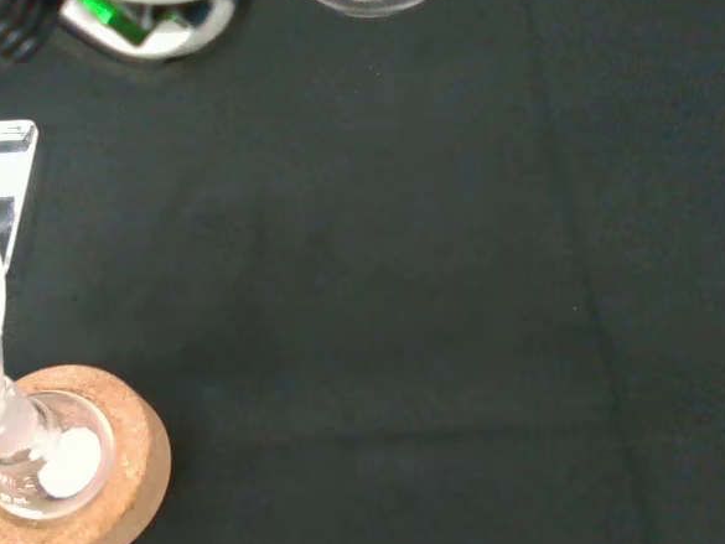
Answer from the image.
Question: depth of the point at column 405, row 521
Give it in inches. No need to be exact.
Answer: It's 13in away.

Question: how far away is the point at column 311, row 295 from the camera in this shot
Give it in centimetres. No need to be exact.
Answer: 37cm.

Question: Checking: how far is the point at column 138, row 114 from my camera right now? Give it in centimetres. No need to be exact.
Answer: Looks like 44cm.

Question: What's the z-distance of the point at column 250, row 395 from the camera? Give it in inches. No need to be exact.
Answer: Depth: 14in.

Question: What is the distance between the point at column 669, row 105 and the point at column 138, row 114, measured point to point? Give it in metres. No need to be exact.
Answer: About 0.29m apart.

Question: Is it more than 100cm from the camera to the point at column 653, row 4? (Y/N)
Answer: N

